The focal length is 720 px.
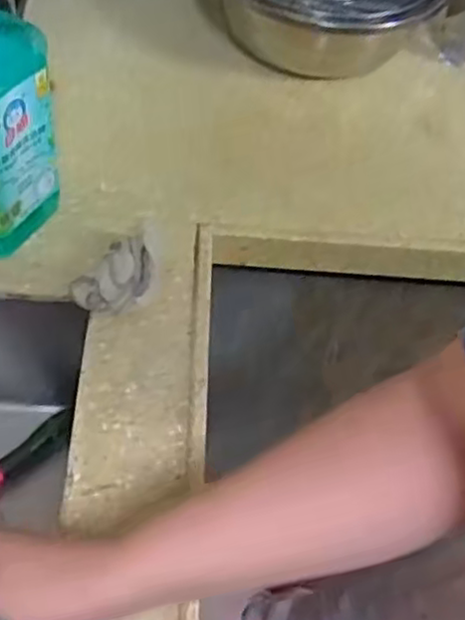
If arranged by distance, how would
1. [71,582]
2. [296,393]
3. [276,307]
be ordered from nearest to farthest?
1. [71,582]
2. [276,307]
3. [296,393]

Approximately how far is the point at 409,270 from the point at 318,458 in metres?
0.382

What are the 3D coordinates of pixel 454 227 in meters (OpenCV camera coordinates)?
(0.228, -0.085, 0.764)

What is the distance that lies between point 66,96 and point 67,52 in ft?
0.309

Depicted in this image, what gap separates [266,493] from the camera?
1.444 ft

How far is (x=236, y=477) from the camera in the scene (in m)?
0.457

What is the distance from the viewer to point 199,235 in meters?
0.727

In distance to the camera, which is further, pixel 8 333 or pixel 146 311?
pixel 8 333

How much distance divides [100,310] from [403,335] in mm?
414

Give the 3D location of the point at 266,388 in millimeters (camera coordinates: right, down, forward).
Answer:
(45, 107, 987)

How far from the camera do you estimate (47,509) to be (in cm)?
78.1

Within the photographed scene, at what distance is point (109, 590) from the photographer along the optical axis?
42.2cm

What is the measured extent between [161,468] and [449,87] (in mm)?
619

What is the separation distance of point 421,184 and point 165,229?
28.8 centimetres

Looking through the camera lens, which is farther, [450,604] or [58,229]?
[58,229]

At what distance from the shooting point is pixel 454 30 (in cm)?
90.9

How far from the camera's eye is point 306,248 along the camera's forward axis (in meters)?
0.745

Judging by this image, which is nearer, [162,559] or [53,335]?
[162,559]

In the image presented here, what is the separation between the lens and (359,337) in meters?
0.913

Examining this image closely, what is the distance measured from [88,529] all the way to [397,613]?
0.366m

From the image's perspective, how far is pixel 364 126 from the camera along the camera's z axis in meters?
0.847

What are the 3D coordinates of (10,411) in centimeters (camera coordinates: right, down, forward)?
(-25.9, 11.9, 82.9)

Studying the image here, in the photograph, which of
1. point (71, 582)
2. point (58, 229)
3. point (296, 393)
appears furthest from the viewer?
point (296, 393)
